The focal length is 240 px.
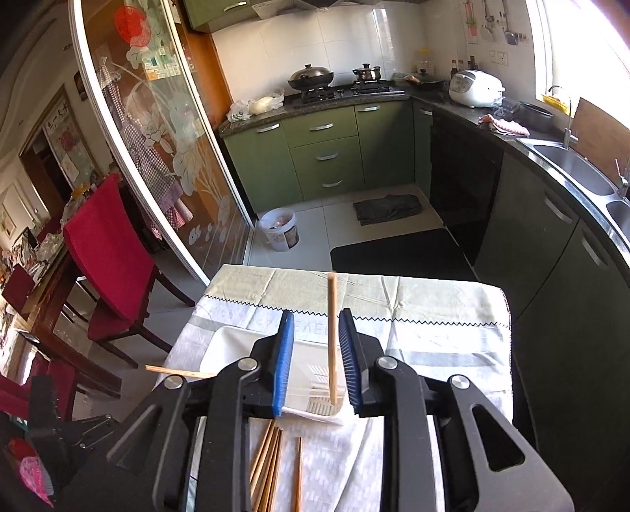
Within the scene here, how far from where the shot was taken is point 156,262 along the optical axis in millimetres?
1915

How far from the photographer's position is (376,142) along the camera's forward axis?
1.48m

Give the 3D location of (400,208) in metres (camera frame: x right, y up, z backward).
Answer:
(0.628, 0.373, -1.641)

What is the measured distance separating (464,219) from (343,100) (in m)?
1.01

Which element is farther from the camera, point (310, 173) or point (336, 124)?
point (310, 173)

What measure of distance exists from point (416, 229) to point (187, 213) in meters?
1.34

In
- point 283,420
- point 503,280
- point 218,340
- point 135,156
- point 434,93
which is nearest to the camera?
point 218,340

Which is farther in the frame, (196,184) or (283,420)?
(196,184)

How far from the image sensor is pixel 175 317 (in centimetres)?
142.9

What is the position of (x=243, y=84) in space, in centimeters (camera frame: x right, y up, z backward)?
(-56.4, 142.4, -153.9)

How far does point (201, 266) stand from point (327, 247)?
2.690ft

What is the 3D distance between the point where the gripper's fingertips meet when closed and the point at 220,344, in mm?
151

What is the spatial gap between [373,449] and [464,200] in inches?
47.16

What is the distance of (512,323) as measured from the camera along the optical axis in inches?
29.88

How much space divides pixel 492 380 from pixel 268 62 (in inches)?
85.83

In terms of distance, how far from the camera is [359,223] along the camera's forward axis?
1.66 meters

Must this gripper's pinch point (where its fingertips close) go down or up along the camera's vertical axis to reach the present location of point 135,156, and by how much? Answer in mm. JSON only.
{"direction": "up", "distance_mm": 407}

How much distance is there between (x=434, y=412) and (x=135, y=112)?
43.13 inches

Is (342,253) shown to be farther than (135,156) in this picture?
Yes

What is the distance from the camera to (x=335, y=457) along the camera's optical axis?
242 mm

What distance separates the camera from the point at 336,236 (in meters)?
1.63

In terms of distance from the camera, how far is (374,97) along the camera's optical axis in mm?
1241

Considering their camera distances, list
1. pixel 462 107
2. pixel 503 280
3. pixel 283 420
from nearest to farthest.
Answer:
pixel 283 420 < pixel 503 280 < pixel 462 107

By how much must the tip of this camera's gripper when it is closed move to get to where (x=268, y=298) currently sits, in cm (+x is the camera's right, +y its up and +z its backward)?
(-8.6, -3.7, -32.6)

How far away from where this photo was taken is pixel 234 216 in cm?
154.1

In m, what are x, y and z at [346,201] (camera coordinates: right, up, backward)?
(0.263, 0.460, -1.845)

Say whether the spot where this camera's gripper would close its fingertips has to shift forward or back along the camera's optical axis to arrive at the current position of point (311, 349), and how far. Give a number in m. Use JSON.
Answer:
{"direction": "forward", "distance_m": 0.079}
